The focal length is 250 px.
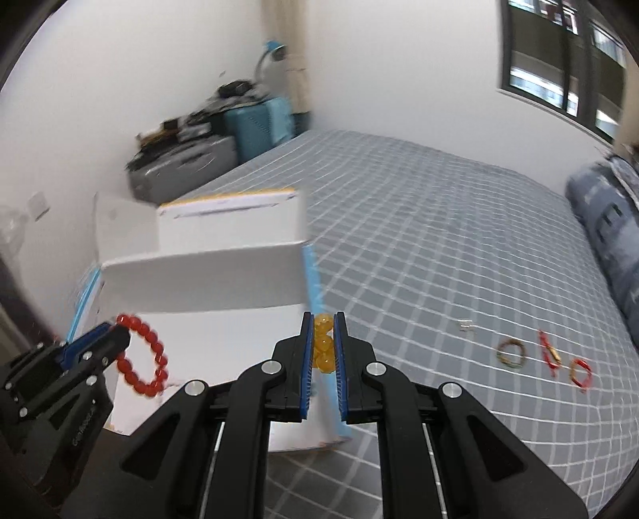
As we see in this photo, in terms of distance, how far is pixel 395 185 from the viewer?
31.21 inches

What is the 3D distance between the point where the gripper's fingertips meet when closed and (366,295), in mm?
282

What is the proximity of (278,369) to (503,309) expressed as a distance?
46.1 cm

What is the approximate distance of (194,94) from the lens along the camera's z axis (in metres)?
0.838

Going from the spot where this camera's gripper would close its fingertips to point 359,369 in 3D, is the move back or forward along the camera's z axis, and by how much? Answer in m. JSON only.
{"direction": "back", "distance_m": 0.051}

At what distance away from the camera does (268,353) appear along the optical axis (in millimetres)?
312

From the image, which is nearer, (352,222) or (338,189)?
(352,222)

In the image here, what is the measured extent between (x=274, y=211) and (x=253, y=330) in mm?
272

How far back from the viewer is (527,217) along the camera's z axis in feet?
2.147

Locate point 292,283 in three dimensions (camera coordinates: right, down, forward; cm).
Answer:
(-4.7, 3.4, 34.5)

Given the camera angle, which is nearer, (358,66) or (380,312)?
(380,312)

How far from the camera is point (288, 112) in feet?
3.553

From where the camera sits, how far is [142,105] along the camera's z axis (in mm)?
651

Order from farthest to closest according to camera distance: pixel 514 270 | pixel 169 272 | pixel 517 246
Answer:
pixel 517 246
pixel 514 270
pixel 169 272

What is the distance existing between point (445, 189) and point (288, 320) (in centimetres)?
73.0

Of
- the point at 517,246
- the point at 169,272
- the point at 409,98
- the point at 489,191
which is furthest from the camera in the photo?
the point at 409,98

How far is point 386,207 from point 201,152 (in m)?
0.728

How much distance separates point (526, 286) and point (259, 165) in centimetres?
97.2

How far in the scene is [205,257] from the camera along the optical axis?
29.1cm

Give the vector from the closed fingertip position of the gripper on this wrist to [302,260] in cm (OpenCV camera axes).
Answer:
(-3.1, -3.6, 18.9)

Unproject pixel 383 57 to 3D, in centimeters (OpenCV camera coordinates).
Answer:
(27.0, -96.2, 85.1)

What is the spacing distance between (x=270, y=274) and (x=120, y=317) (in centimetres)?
21.2

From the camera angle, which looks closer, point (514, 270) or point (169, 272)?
point (169, 272)

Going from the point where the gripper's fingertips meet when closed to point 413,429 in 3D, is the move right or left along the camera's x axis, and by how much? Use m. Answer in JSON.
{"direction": "right", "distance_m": 0.021}

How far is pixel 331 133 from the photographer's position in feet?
3.763

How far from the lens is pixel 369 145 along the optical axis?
102.4 cm

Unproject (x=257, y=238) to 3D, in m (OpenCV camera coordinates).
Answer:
(-0.148, -0.045, 0.514)
